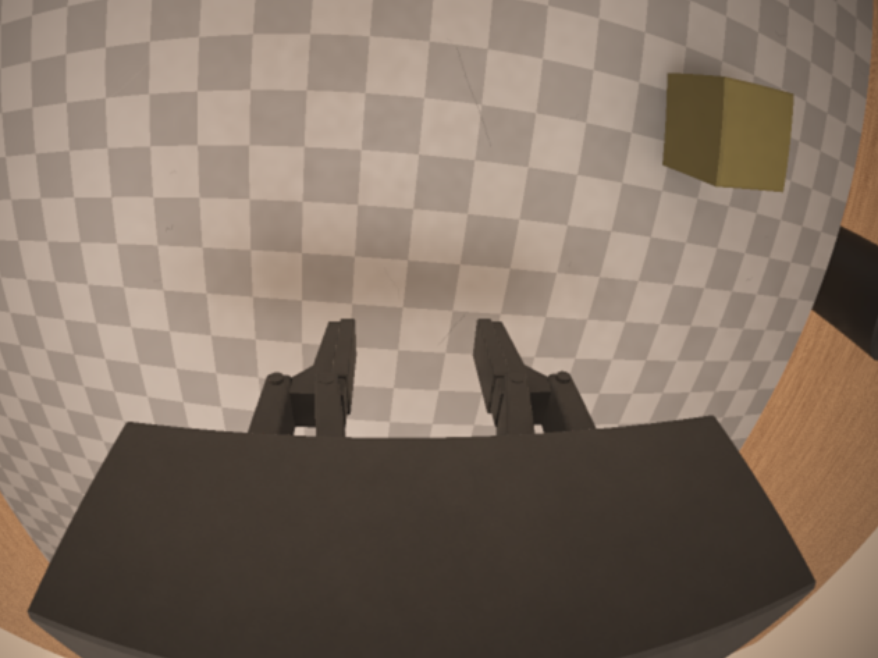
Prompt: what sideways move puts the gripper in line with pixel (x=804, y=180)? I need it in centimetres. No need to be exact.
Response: right by 24 centimetres

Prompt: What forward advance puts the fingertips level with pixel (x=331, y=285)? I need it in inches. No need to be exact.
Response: 2 inches

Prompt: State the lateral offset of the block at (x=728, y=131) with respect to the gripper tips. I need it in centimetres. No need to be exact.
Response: right by 12 centimetres

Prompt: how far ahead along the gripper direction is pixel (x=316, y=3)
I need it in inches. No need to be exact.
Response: 2 inches

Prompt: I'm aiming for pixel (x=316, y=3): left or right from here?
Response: left

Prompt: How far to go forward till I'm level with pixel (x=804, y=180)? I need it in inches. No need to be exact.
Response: 2 inches

